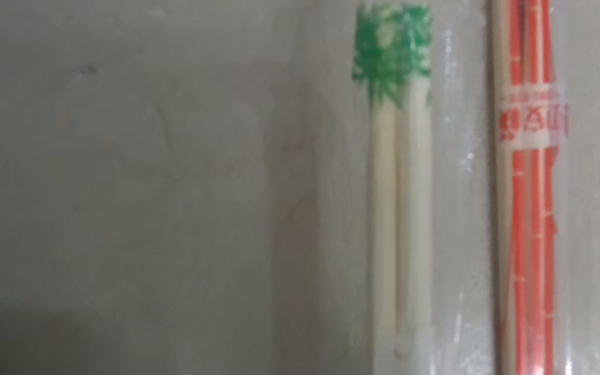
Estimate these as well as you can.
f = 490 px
point 223,353 depth estimate	10.5 centimeters.
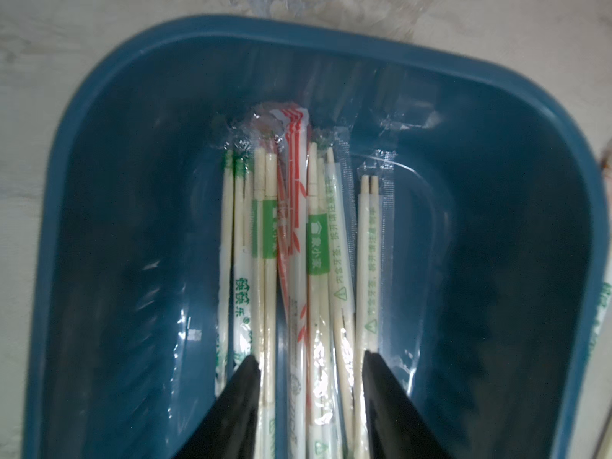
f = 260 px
point 51,305 depth estimate	8.3 centimeters.
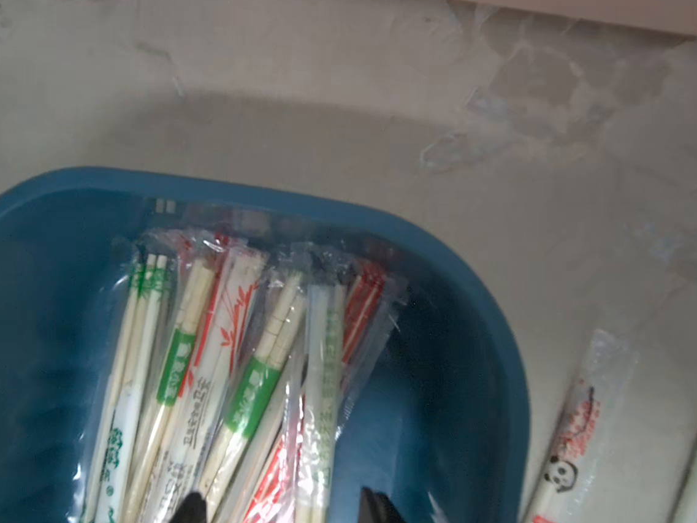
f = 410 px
point 380,197 depth estimate	17.5 centimeters.
